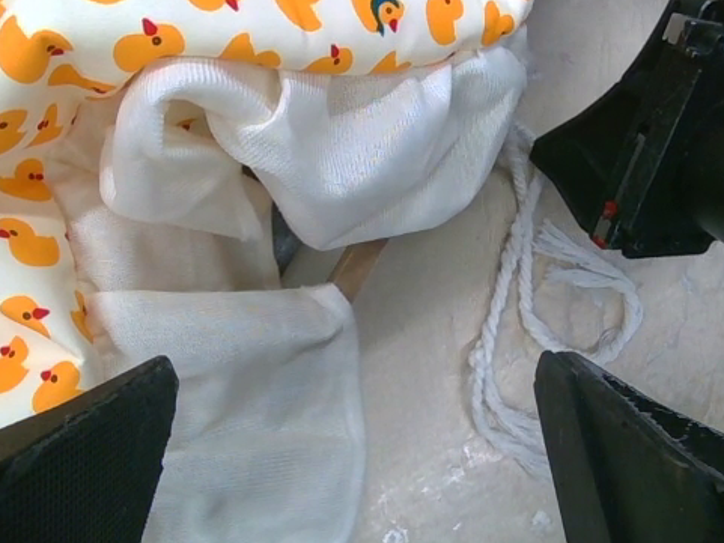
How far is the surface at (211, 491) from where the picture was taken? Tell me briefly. Estimated at 7.9 in.
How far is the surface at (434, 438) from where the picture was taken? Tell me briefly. Estimated at 12.8 in.
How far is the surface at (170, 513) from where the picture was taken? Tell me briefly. Estimated at 7.7 in.
